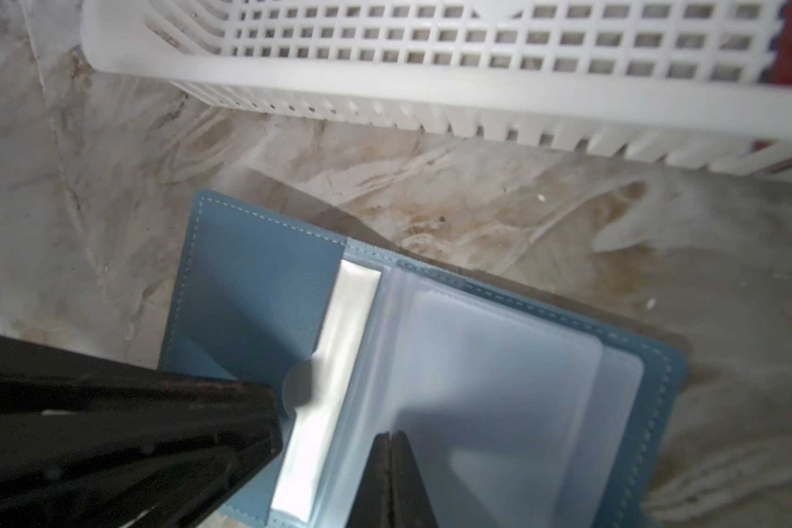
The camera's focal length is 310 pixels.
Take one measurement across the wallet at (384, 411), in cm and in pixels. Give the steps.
Real span ≈ 16.0 cm
Edge pixels: (164, 338), (641, 497)
Span in pixels = √((641 - 164)² + (497 - 338)²) = 503 px
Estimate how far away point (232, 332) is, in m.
0.113
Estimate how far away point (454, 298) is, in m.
0.097
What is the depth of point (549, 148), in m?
0.096
